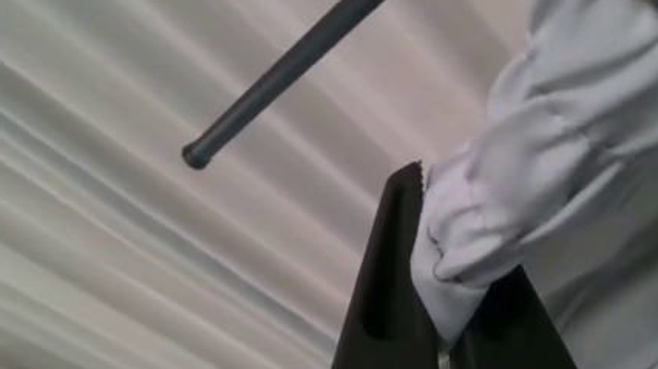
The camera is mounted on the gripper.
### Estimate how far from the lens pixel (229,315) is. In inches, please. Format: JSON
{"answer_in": 73.7}

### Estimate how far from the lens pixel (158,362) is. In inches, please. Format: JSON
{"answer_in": 85.7}

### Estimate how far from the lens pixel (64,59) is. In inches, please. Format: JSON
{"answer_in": 52.2}

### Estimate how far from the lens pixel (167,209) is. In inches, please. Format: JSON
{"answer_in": 62.8}

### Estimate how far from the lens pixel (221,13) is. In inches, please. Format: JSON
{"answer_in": 45.6}

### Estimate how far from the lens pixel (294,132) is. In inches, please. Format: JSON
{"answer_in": 51.6}

